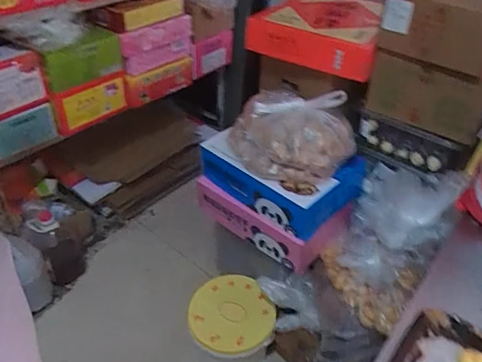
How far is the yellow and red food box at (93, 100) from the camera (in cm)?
143.6
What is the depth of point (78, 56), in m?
1.325
